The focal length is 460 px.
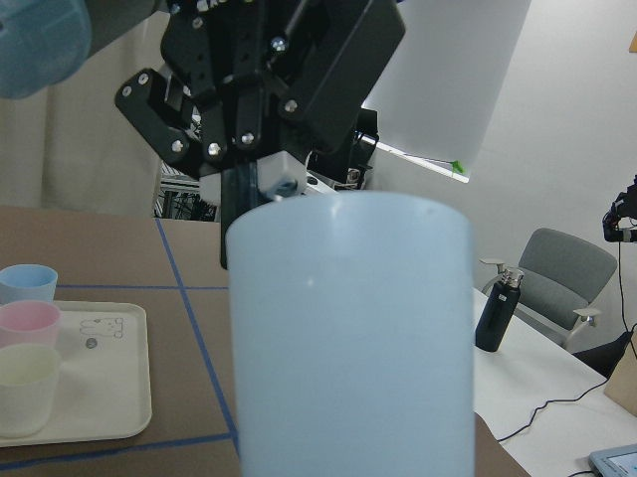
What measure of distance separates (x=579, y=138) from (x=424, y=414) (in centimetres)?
289.3

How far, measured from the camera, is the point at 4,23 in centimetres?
24.5

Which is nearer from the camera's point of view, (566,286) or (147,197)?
(147,197)

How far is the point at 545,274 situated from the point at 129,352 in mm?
2271

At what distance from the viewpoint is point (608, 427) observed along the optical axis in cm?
102.4

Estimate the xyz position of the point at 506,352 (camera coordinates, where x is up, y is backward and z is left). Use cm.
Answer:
(-31.4, -125.0, -50.7)

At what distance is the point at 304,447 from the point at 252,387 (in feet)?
0.08

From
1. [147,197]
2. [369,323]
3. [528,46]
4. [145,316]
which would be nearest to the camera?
[369,323]

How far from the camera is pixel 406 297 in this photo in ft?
0.44

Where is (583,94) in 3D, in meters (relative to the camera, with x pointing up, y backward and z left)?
(0.797, -2.568, -1.477)

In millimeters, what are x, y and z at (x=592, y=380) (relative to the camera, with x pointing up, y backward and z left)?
(-380, -1218, -724)

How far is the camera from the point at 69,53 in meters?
0.27

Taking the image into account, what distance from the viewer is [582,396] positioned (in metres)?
1.13

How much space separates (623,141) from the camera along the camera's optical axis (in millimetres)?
2362

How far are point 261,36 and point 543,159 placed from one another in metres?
2.93

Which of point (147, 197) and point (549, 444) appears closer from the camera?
point (549, 444)

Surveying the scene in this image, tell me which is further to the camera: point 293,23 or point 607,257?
point 607,257

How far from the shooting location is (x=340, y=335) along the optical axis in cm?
13.0

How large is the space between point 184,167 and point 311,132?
0.07m

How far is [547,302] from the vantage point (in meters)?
2.34

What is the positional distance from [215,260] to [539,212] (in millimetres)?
2296

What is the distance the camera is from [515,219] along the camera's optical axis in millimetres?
2912

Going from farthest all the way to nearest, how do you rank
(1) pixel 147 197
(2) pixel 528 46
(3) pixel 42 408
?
(2) pixel 528 46, (1) pixel 147 197, (3) pixel 42 408
